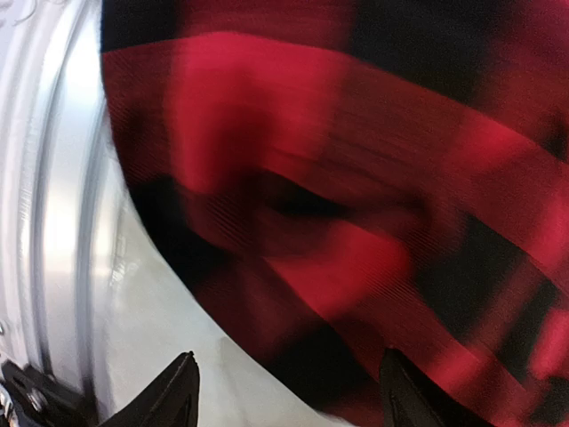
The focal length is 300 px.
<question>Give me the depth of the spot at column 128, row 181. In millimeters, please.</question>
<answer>99 mm</answer>
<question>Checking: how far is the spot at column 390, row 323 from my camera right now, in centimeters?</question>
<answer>10.1 cm</answer>
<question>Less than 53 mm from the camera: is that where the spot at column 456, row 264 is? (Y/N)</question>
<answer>N</answer>
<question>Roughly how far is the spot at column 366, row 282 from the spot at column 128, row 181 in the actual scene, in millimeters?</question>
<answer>91 mm</answer>
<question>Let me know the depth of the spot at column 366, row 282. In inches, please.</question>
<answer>3.9 in</answer>
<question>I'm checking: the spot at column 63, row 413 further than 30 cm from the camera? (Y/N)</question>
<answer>N</answer>
